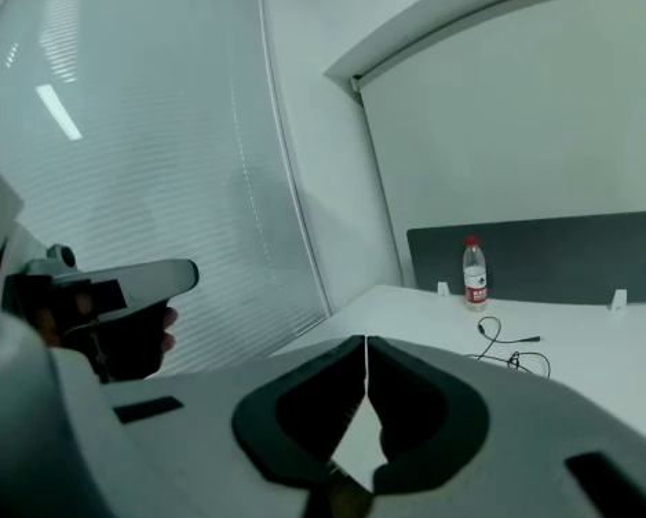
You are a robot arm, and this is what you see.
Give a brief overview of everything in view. A black two-jaw gripper on a pale body fills the foreground, with another pale and dark device held by a hand on the left. Beyond it, a clear bottle with a red cap and a tangled black cable lie on a white table in front of a dark divider. A glazed panel with blinds and a pale roller shade are in the background.
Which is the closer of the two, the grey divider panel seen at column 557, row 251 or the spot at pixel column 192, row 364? Going with the grey divider panel seen at column 557, row 251.
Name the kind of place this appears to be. It looks like an indoor office or lab space with pale walls and blinds.
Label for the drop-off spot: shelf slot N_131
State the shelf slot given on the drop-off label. The label gives shelf slot N_131.
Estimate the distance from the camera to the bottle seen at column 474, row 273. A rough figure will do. Looks like 430 millimeters.
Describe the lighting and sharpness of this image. The scene is evenly but somewhat dimly lit with a cool greenish tint, and the image looks slightly soft.
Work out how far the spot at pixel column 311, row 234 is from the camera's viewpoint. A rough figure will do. 725 millimeters, roughly.
